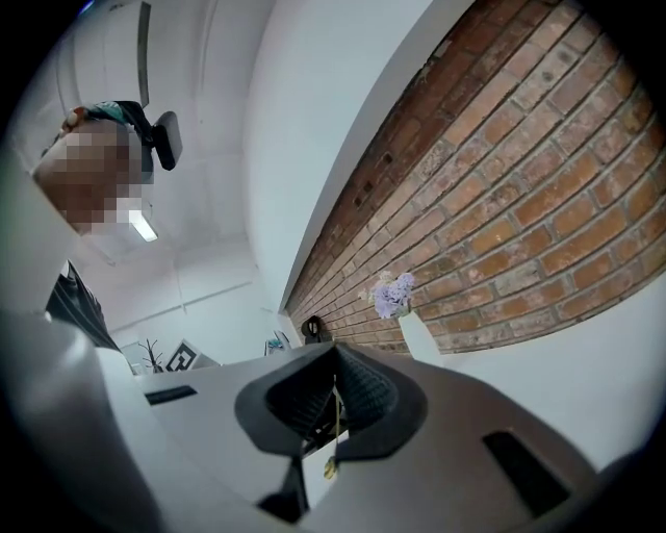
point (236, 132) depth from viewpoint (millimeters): 1293
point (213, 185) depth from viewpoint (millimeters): 1715
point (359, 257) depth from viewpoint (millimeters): 678
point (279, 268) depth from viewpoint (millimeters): 1322
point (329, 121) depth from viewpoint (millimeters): 372
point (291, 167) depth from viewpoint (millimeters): 632
